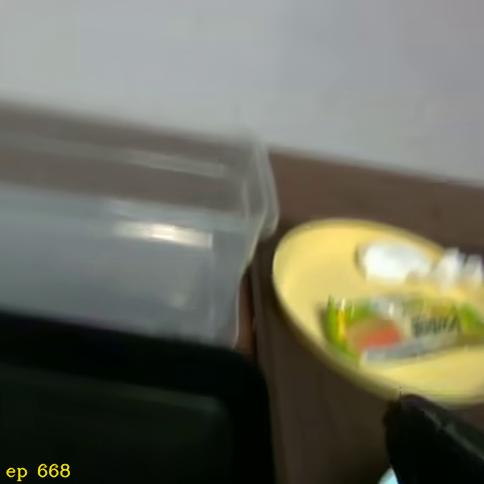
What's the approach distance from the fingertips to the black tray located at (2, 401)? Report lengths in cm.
12.4

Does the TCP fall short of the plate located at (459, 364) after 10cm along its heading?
yep

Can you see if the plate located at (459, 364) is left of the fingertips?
nope

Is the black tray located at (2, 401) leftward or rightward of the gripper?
left

